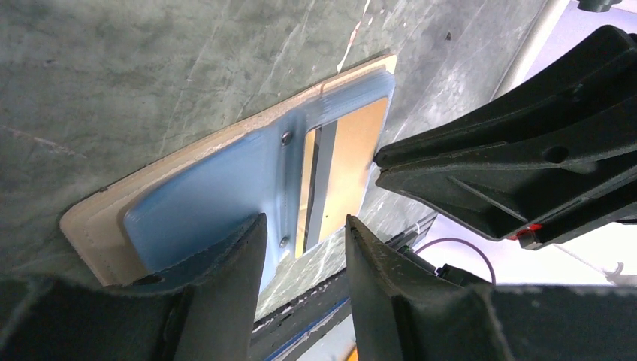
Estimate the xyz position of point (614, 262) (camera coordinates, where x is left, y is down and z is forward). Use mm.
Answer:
(-425, 115, 459)

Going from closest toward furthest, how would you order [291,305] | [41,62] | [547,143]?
[41,62]
[547,143]
[291,305]

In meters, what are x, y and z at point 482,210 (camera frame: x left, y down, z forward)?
(-0.095, 0.016, 0.186)

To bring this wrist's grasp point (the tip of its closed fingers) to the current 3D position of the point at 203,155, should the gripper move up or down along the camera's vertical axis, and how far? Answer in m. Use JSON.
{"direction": "up", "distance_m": 0.026}

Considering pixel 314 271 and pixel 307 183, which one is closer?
pixel 307 183

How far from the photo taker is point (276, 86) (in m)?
0.120

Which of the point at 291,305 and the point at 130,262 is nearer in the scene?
the point at 130,262

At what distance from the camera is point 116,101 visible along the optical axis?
0.078 m

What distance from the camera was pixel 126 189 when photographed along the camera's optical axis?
91mm

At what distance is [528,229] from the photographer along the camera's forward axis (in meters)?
0.176

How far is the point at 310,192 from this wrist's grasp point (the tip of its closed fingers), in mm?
14

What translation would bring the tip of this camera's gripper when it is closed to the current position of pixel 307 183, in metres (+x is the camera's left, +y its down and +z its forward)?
(-0.001, -0.017, 0.000)

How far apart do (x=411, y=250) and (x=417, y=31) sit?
0.391 m

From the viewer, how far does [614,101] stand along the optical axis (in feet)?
0.463

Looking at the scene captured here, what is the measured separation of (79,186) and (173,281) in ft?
0.119

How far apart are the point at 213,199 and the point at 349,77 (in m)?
0.083

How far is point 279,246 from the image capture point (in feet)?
0.570

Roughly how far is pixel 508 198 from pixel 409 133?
0.118 metres

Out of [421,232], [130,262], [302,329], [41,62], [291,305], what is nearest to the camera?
[41,62]

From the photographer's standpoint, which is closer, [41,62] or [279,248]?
[41,62]

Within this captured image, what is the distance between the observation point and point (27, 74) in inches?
2.48

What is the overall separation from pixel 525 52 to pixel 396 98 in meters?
0.393

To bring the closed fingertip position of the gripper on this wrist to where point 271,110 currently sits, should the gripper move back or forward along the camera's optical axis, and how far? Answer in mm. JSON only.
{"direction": "back", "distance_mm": 27}

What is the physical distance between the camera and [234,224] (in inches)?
5.10

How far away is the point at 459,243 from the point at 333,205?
2.149 feet

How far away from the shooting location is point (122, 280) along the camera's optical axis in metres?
0.106

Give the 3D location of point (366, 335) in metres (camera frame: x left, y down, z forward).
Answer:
(-0.011, 0.033, 0.070)
